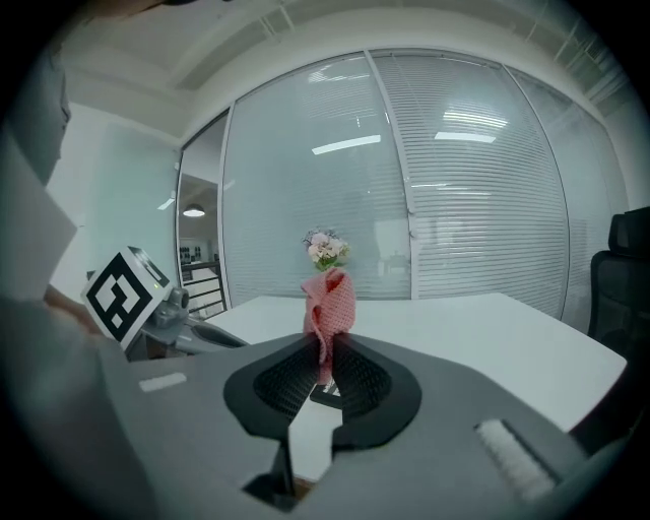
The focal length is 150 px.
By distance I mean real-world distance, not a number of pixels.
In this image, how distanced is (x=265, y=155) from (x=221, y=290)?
6.493ft

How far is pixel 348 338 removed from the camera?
0.308ft

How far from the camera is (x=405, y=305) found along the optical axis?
539 mm

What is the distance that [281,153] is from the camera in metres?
0.73

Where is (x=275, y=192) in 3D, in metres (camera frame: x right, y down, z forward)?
(-0.273, -0.342, 0.754)

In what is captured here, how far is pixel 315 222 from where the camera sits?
0.71 m

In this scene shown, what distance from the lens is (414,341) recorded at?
1.045ft

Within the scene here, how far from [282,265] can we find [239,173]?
670mm

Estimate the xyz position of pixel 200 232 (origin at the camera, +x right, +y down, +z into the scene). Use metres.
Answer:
(-3.453, -0.675, 3.454)

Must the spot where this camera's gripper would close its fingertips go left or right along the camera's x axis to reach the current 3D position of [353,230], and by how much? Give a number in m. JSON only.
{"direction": "right", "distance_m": 0.124}

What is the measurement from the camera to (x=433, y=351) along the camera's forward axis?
0.881 ft

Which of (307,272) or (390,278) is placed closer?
(390,278)

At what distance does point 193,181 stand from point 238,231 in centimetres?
177.0

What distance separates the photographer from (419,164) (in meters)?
0.54

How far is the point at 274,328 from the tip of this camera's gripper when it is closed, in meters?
0.41

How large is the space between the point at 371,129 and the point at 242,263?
100.3 centimetres

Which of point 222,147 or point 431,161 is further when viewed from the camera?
point 222,147

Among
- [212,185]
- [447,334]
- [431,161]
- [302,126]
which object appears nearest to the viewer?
[447,334]

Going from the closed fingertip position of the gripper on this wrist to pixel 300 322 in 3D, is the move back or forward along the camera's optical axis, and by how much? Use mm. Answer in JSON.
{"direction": "forward", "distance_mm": 374}

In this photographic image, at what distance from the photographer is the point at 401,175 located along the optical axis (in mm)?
573

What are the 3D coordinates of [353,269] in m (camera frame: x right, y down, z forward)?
(0.119, 0.057, 0.672)

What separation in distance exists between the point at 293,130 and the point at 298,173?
28.3 centimetres

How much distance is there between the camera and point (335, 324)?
0.10 metres

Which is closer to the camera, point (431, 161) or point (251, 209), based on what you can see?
point (431, 161)

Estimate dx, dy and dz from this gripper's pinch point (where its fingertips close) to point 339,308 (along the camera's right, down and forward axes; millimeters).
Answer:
(16, -17, -2)

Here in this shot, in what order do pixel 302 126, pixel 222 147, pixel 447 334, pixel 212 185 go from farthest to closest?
pixel 212 185, pixel 222 147, pixel 302 126, pixel 447 334

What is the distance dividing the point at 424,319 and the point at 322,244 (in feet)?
1.37
